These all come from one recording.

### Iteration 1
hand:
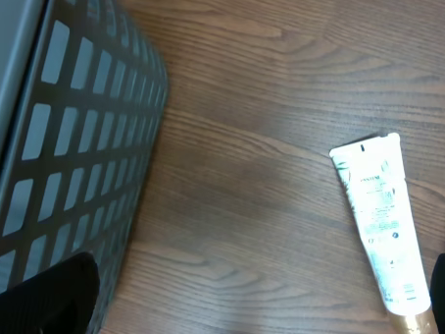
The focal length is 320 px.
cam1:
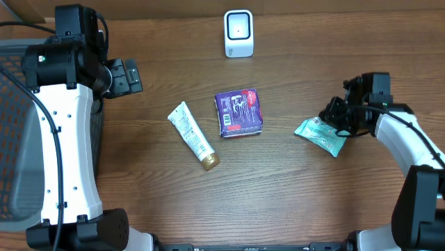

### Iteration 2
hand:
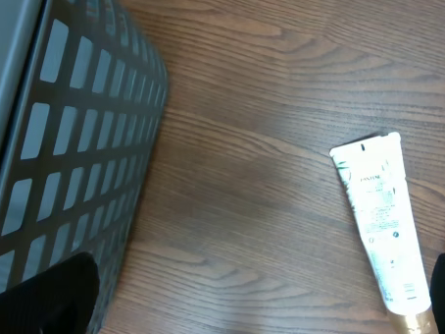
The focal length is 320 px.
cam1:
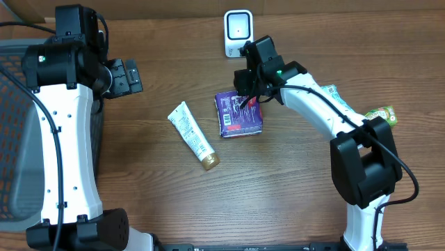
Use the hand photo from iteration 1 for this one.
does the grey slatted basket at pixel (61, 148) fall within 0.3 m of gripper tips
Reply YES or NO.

YES


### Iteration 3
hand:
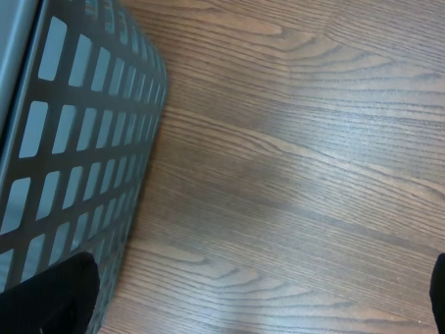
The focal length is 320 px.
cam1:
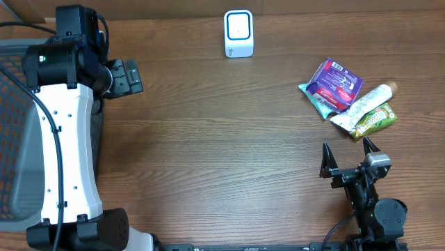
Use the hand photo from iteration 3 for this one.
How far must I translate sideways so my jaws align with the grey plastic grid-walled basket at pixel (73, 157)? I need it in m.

left: 0.106 m

